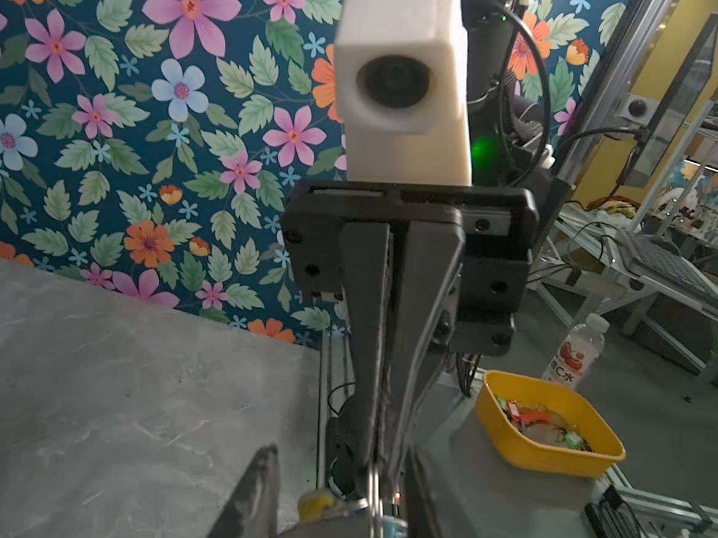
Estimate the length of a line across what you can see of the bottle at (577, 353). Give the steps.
Physical size ≈ 15.3 cm
Opposite edges: (559, 382), (600, 317)
Size in pixels = √((600 - 559)² + (382 - 317)²) = 77 px
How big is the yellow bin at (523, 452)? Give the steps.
Physical size ≈ 25.8 cm
Opposite edges: (476, 412), (621, 443)
Size in pixels = √((621 - 476)² + (443 - 412)²) = 148 px
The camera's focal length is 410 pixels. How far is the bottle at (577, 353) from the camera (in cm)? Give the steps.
Distance = focal length · physical size / size in pixels = 410 · 15.3 / 77 = 81.5 cm
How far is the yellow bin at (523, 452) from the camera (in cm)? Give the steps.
Distance = focal length · physical size / size in pixels = 410 · 25.8 / 148 = 71.5 cm
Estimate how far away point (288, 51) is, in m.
0.650
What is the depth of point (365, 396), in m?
0.128
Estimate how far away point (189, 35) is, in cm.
63.8
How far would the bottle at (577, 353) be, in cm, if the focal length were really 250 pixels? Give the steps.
Distance = focal length · physical size / size in pixels = 250 · 15.3 / 77 = 49.7 cm
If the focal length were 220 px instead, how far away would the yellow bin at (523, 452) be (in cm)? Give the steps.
Distance = focal length · physical size / size in pixels = 220 · 25.8 / 148 = 38.4 cm
